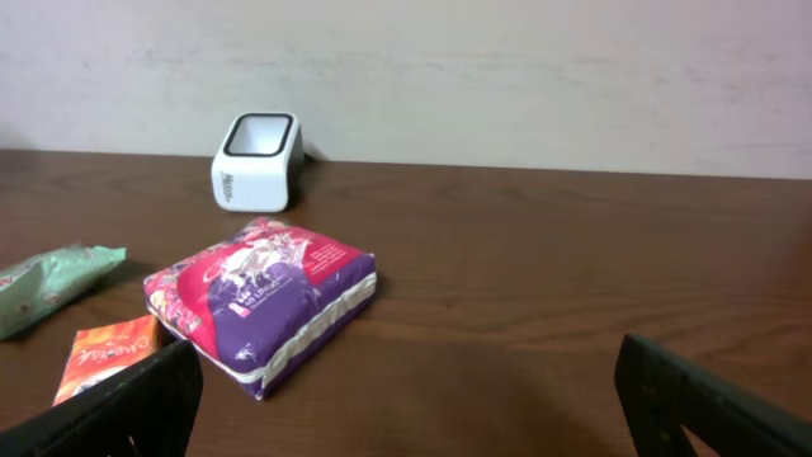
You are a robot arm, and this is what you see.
<question>If the gripper moved sideways into the pink-and-purple packet at (258, 298), which side of the gripper, left or right, would lead into the contact, as the camera sees it?</question>
<answer>left</answer>
<question>If this image were split down the middle into two tiles, which tile would hold the pink-and-purple packet at (258, 298), left or right?</question>
<answer>left</answer>
